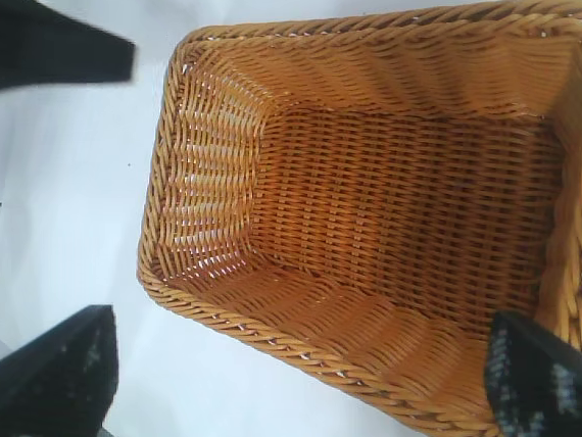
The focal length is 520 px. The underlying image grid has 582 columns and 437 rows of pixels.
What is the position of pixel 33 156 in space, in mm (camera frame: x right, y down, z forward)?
(-318, -77, 647)

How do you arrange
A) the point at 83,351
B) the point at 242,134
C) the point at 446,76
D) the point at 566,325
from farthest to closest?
the point at 242,134 > the point at 446,76 > the point at 566,325 > the point at 83,351

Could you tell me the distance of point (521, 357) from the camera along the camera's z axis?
103 millimetres

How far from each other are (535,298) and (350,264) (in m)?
0.12

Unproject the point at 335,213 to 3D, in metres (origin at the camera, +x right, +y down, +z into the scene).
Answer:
(0.031, -0.003, 0.353)

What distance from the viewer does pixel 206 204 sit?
0.39 meters

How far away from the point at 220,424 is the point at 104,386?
337 mm

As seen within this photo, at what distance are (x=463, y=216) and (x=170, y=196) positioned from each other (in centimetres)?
19.7

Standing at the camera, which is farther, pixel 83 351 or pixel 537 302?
pixel 537 302

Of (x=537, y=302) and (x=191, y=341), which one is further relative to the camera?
(x=191, y=341)

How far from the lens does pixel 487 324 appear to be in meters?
0.28

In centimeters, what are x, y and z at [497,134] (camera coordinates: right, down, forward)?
(11.6, -4.7, 28.6)

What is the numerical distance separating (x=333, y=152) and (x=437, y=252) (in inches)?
4.07

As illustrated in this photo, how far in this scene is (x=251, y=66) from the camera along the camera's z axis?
34.1 cm

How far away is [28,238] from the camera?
64.3cm

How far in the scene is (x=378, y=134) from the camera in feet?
1.10

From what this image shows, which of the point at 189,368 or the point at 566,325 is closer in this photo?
the point at 566,325

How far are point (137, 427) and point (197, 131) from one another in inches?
11.64

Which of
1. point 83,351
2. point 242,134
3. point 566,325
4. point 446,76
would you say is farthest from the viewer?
point 242,134

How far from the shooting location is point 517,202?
278 mm

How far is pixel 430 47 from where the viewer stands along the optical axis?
24.1cm

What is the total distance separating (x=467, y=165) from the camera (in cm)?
29.5

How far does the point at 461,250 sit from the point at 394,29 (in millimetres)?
128
